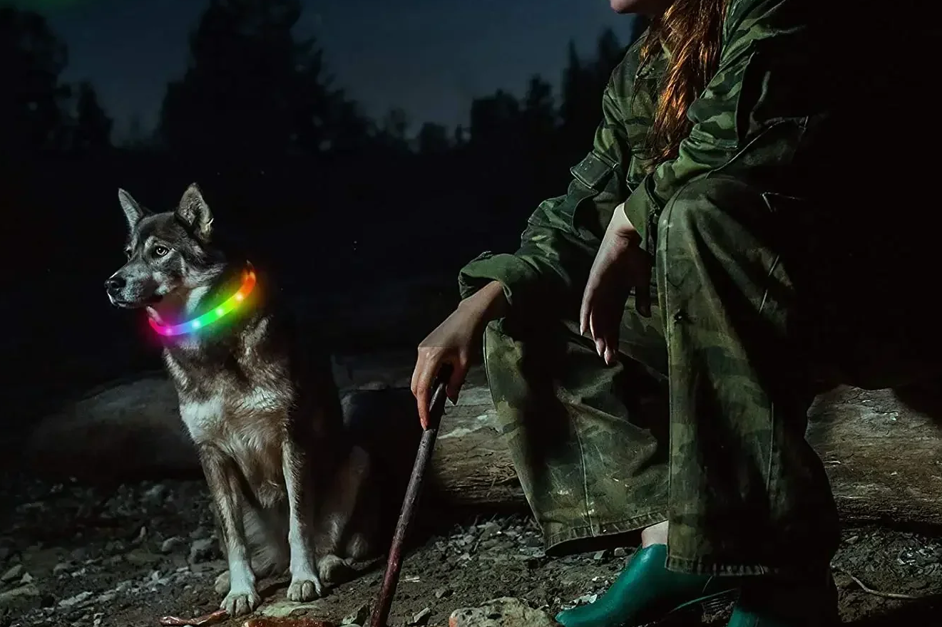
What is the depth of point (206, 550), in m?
4.645
